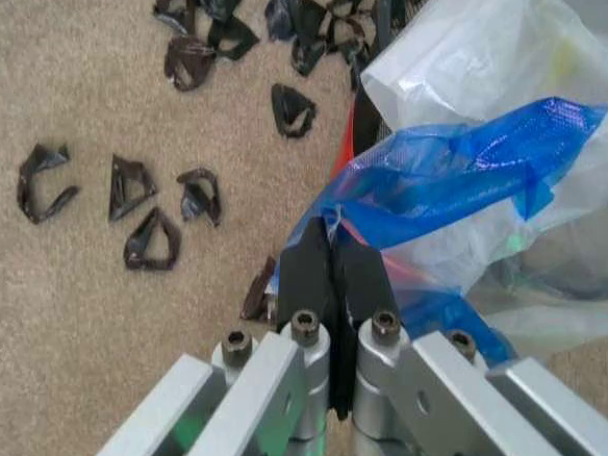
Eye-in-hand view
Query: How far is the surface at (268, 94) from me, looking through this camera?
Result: 470 mm.
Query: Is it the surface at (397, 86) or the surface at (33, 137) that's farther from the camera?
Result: The surface at (33, 137).
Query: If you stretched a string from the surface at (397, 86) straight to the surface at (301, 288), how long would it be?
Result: 107 mm.
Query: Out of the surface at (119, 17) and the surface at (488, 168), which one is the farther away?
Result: The surface at (119, 17).
